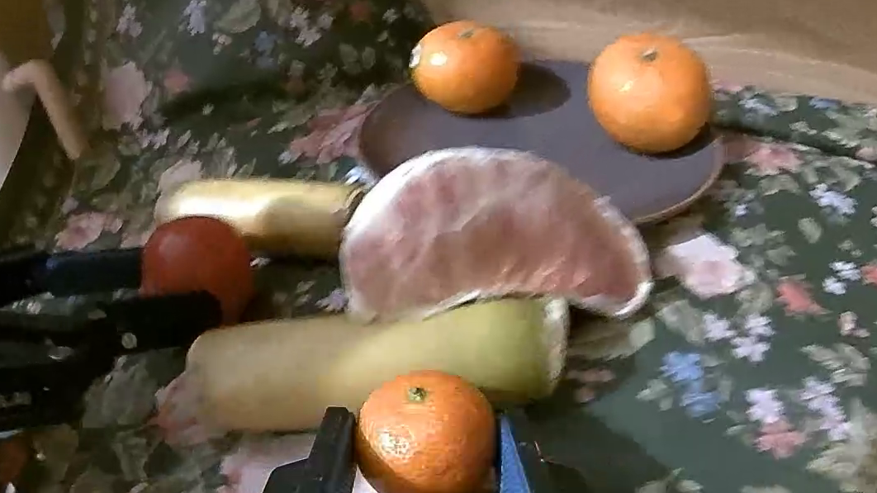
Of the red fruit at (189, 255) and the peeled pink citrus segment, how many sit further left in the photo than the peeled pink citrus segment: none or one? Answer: One
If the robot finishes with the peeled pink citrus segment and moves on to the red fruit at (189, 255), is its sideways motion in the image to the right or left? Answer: Left
